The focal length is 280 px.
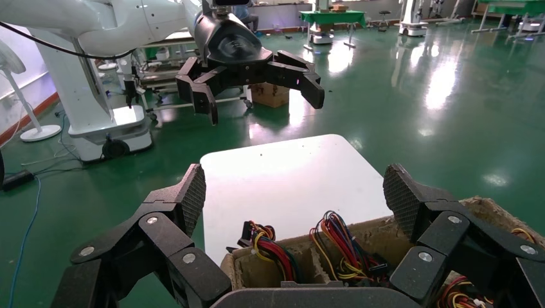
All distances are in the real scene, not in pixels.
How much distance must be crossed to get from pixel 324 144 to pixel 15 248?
78.29 inches

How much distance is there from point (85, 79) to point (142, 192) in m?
0.969

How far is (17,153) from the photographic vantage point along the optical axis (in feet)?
8.760

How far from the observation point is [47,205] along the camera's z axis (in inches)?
80.22

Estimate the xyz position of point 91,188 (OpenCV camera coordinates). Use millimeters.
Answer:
(-1432, 247, 2183)

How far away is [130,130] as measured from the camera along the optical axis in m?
2.502

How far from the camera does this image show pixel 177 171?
7.720ft

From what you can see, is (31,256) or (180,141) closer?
(31,256)

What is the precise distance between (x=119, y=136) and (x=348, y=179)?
2.241 metres

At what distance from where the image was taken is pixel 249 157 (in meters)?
1.090

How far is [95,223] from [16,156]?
1522 mm

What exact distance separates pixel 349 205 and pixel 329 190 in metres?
0.086

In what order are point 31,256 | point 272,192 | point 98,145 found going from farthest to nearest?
point 98,145 > point 31,256 > point 272,192

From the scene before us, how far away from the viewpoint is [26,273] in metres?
1.561

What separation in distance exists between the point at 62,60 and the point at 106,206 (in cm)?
110.3

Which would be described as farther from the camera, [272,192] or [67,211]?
[67,211]

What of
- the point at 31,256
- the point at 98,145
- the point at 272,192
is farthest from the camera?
the point at 98,145

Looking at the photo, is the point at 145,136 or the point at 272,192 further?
the point at 145,136

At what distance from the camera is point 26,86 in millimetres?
3368

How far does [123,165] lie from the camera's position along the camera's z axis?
95.80 inches

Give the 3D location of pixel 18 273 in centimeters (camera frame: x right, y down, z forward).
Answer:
(-143.6, 65.5, 156.7)

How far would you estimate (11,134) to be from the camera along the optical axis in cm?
308.5

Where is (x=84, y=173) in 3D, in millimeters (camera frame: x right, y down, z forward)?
(-1601, 141, 2349)
